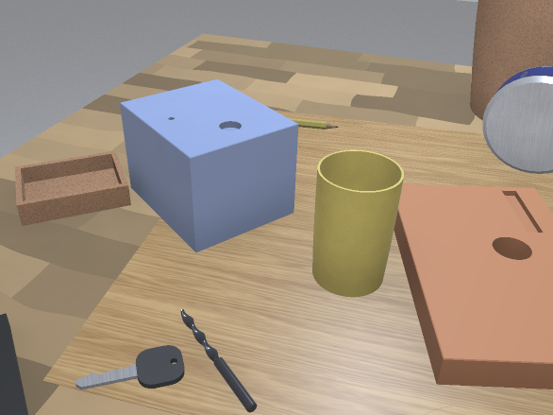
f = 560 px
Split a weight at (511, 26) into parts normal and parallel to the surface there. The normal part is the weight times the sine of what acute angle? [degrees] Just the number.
5
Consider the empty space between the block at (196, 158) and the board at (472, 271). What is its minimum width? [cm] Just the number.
7.3
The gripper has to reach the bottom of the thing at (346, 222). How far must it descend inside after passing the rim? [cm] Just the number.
7.3
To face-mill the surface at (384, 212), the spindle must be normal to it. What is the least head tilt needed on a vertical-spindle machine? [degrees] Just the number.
89
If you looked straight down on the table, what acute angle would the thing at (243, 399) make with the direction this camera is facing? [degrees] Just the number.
35
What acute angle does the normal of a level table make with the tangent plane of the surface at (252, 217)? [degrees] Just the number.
0
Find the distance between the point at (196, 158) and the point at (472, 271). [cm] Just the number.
18.3
